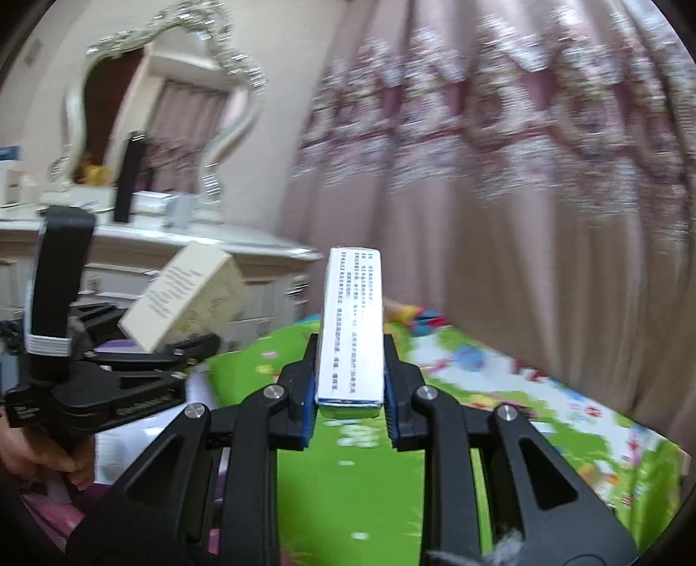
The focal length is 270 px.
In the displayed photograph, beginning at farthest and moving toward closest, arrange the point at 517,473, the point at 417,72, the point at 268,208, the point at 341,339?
the point at 268,208 → the point at 417,72 → the point at 341,339 → the point at 517,473

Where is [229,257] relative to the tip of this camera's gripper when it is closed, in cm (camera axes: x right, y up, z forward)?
(-9.0, 4.8, 5.3)

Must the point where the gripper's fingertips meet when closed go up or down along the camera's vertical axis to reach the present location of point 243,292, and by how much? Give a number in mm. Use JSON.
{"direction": "up", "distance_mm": 21}

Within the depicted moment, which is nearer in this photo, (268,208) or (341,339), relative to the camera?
(341,339)

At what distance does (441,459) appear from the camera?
0.158 ft

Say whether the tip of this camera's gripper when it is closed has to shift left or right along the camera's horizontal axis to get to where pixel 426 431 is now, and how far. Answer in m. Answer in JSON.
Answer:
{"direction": "right", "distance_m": 0.020}

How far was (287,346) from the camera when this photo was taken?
44.5cm

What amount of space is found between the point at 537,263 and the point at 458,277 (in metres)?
0.24

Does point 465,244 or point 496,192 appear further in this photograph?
point 465,244

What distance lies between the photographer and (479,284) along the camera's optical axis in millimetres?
652

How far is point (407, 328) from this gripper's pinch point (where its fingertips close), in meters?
0.60

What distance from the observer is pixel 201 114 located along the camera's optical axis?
277.3 cm

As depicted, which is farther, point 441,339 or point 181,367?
point 441,339

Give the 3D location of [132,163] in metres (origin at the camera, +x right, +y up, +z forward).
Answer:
(-0.487, 0.244, 0.410)

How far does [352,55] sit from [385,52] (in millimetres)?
183

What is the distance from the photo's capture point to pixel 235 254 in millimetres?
545

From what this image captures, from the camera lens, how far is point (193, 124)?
9.038 ft

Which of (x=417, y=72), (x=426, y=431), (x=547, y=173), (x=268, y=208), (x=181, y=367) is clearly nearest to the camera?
(x=426, y=431)

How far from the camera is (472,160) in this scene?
0.64 m

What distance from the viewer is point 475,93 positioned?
57.8 cm

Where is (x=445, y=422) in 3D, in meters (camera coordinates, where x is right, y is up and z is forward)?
(0.026, -0.040, 0.060)

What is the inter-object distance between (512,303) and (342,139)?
71.7 cm

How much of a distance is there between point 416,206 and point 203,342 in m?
0.69

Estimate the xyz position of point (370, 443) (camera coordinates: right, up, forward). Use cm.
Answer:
(2.9, -24.0, 32.3)

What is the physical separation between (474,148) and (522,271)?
35.4cm

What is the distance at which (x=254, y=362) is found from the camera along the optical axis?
1.301 feet

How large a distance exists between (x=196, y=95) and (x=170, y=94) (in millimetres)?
390
